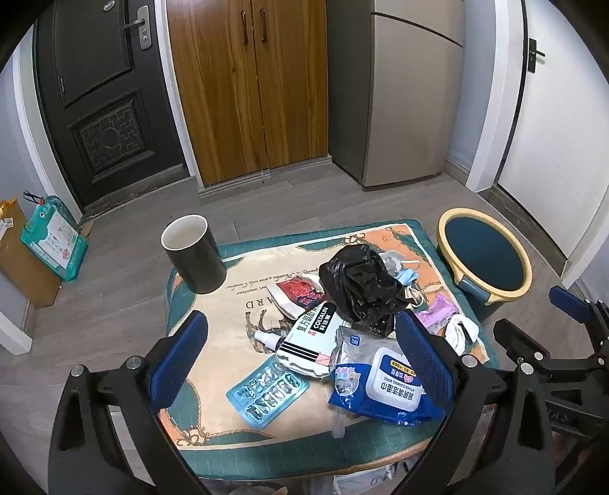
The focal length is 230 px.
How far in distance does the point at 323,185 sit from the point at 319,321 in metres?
0.82

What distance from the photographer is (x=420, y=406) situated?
0.21 metres

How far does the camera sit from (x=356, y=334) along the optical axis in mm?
249

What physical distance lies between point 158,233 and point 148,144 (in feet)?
2.21

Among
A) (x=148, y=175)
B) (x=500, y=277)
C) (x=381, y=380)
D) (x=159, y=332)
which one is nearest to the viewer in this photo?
(x=381, y=380)

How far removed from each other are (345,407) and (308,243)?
31.1 centimetres

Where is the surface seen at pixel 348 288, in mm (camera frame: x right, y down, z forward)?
(57, 46, 275)

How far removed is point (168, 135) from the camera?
109.8 cm

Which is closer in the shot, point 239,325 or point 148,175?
point 239,325

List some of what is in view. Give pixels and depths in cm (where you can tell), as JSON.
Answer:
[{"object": "white inner door", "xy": [552, 152]}, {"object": "wooden cupboard", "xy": [247, 88], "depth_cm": 70.0}, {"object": "low cloth-covered table", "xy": [385, 236], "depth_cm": 44.8}, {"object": "fridge", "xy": [404, 91], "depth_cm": 67.6}]

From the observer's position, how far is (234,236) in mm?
819

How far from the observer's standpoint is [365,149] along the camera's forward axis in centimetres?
85.0

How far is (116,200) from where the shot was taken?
1.11m

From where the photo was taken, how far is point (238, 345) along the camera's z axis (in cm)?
31.5

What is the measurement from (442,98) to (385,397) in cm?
113.4

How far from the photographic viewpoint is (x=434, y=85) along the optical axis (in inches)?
26.85

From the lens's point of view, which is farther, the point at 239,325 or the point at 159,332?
the point at 159,332

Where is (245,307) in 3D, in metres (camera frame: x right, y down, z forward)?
(-0.091, 0.092, 0.363)
